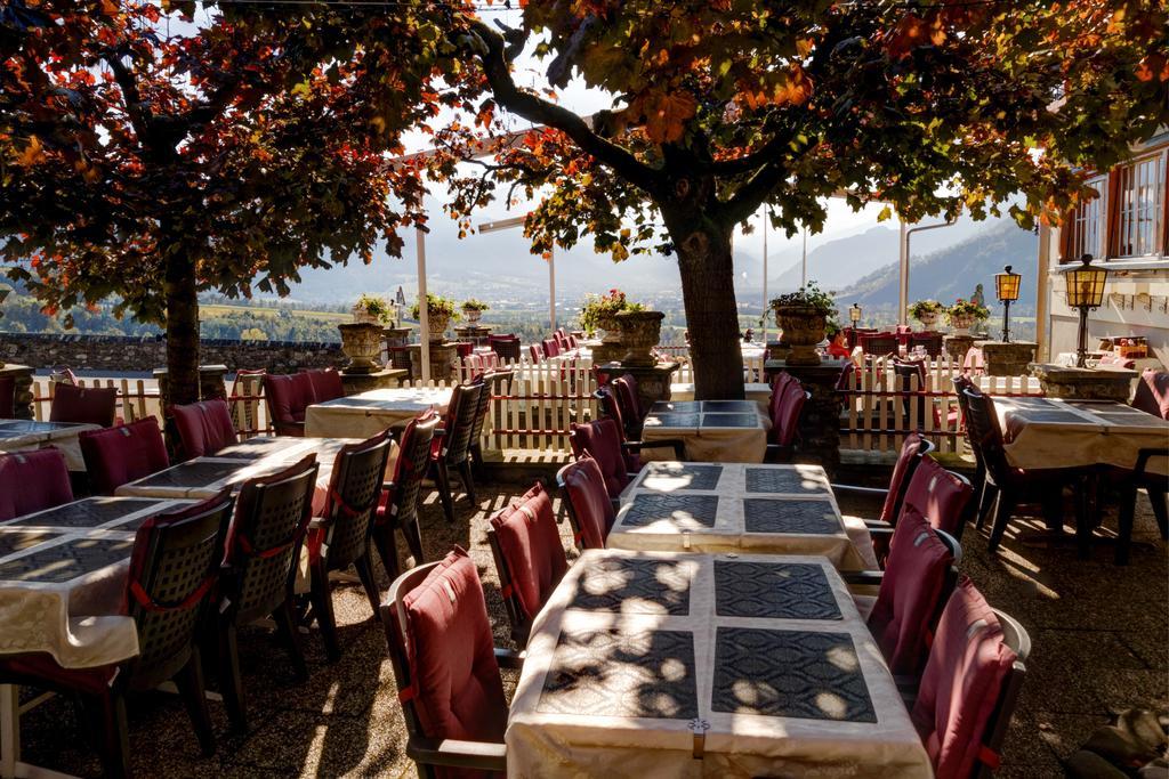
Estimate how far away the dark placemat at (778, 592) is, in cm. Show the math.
Endpoints: (714, 587), (833, 592)
Actual size ~ 36.7 cm
Size in pixels = sqrt((833 - 714)**2 + (592 - 587)**2) = 119 px
Focal length ~ 810 px
Depth = focal length * actual size / size in pixels = 810 * 36.7 / 119 = 249.8 cm
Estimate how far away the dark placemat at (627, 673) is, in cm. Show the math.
Endpoints: (545, 676), (696, 680)
Actual size ~ 36.1 cm
Size in pixels = sqrt((696 - 545)**2 + (680 - 676)**2) = 151 px
Depth = focal length * actual size / size in pixels = 810 * 36.1 / 151 = 193.6 cm
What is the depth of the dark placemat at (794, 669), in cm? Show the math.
Endpoints: (713, 672), (866, 681)
Actual size ~ 36.6 cm
Size in pixels = sqrt((866 - 713)**2 + (681 - 672)**2) = 153 px
Depth = focal length * actual size / size in pixels = 810 * 36.6 / 153 = 193.8 cm
